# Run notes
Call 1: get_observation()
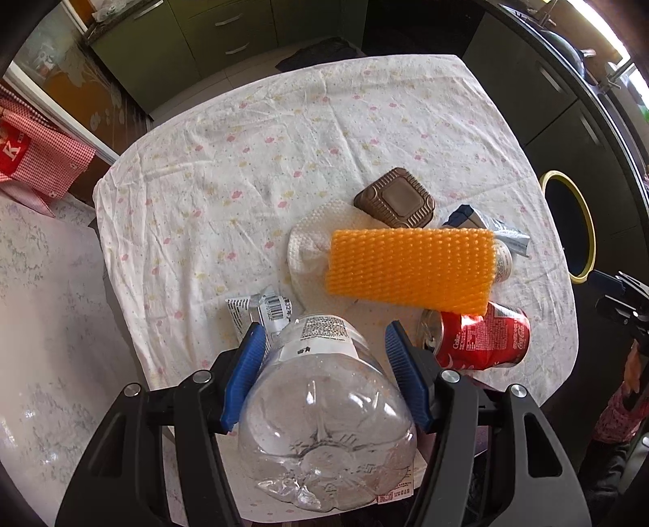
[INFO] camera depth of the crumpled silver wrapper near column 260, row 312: 211 mm.
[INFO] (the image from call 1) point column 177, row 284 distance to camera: 239 mm.
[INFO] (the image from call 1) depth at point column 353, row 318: 236 mm.
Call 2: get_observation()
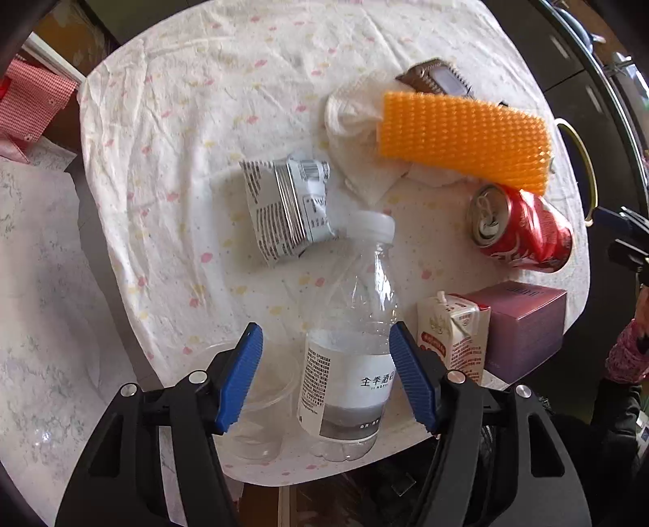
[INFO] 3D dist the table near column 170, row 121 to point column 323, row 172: 150 mm.
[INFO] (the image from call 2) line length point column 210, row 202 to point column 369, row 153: 127 mm.
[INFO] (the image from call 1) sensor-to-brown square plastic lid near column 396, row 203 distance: 221 mm.
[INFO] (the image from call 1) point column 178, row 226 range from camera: 248 mm.
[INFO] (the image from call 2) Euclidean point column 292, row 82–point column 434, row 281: 212 mm.
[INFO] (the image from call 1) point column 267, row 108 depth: 253 mm.
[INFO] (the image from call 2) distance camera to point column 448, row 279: 197 mm.
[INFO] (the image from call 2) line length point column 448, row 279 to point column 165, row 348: 252 mm.
